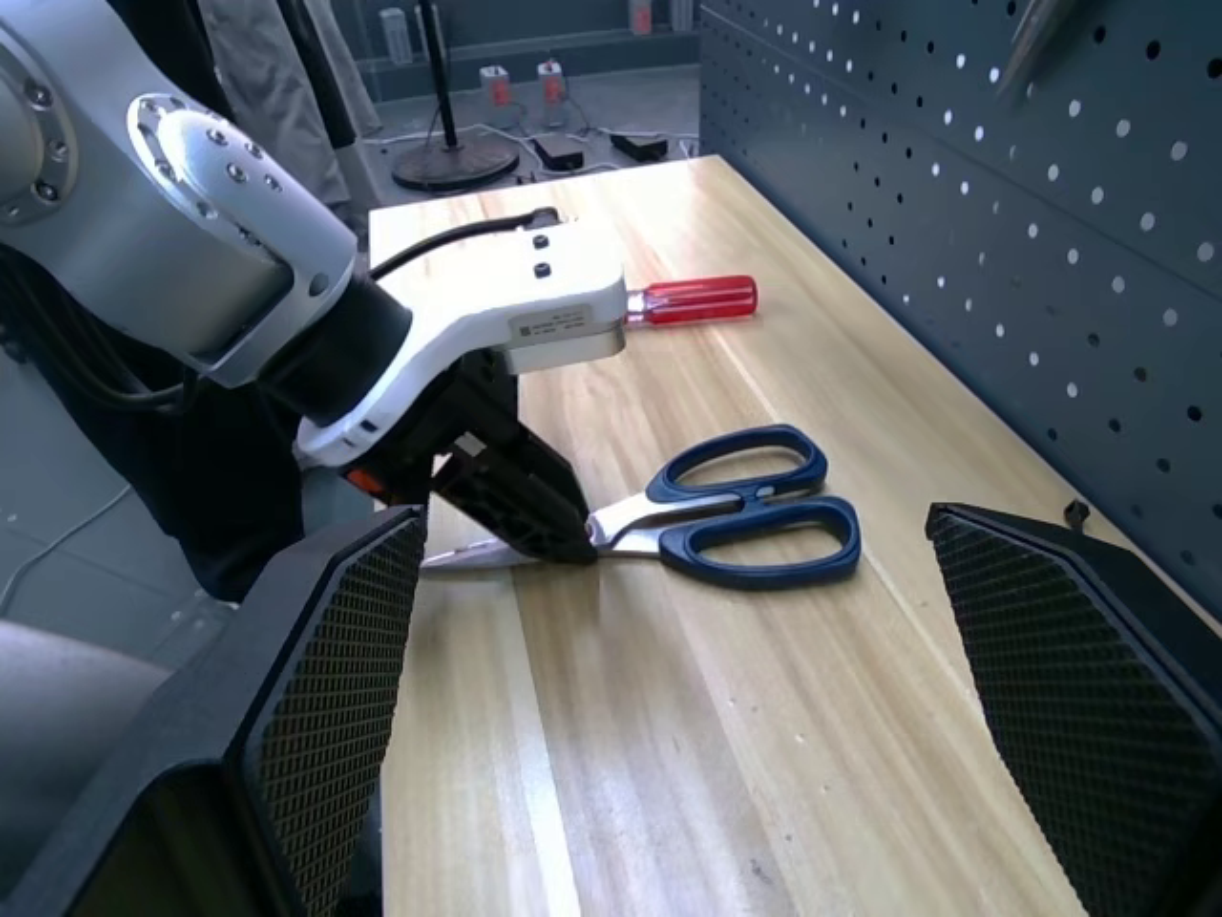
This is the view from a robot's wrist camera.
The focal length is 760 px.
> Along the camera's depth axis, is the scissors @ column 669, row 524 farther or closer than the cross-hatched texture @ column 1104, row 753?
farther
> With the scissors @ column 669, row 524 as the reference, is the cross-hatched texture @ column 1104, row 753 to its left or right in the image?
right
> is a 0.07 m opening between the fingers too small for the scissors @ column 669, row 524? Reply YES or NO.
YES.
